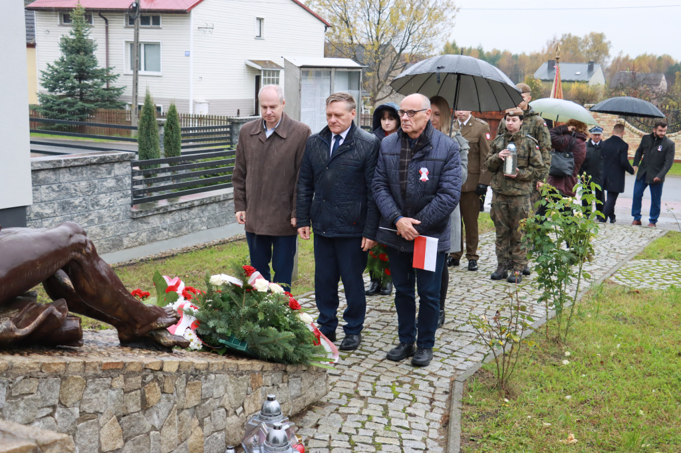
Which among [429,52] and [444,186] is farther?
[429,52]

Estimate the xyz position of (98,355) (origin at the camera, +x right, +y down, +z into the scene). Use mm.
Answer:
(-1153, 612, 3090)

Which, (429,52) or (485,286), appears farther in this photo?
(429,52)

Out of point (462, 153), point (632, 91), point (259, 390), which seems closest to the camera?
point (259, 390)

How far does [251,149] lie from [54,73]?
27398mm

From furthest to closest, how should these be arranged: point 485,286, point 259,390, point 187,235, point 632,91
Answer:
point 632,91
point 187,235
point 485,286
point 259,390

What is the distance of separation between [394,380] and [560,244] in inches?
77.9

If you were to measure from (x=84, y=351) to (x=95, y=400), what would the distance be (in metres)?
0.29

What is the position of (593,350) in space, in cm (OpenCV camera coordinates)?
(221, 109, 569)

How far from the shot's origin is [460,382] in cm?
500

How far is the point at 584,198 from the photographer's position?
18.7ft

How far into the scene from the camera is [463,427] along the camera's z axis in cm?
432

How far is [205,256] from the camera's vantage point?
29.0ft

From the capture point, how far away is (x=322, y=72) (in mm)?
7156

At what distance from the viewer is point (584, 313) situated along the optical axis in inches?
259

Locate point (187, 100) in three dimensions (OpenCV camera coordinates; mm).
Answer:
(-7365, -6081, 31359)

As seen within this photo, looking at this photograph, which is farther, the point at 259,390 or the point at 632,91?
the point at 632,91

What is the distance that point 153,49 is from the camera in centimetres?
3234

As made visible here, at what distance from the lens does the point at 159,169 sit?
9.57 metres

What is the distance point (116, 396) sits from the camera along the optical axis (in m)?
3.01

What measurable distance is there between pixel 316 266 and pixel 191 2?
28.3 meters

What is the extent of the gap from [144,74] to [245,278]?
30.5m

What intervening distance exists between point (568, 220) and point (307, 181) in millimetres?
2333
